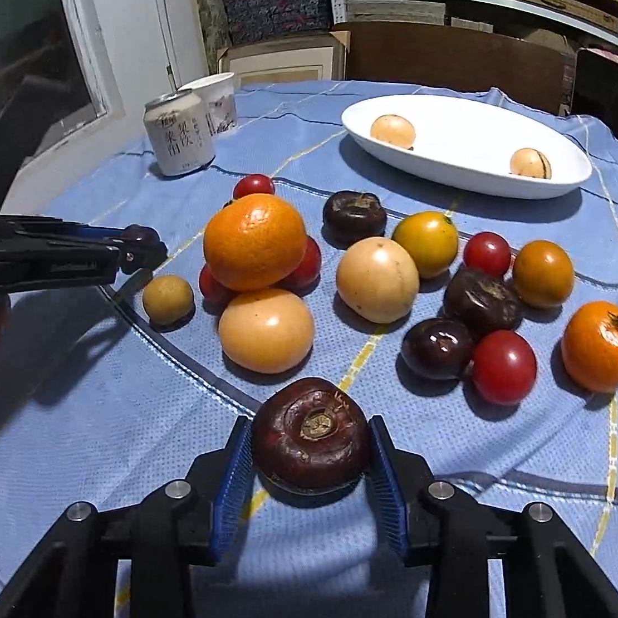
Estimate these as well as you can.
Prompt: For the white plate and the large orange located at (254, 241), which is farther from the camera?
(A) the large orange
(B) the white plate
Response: B

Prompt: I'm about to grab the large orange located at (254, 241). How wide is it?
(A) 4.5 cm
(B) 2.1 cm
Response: A

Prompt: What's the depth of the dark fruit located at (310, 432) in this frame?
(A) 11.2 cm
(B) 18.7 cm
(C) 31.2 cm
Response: A

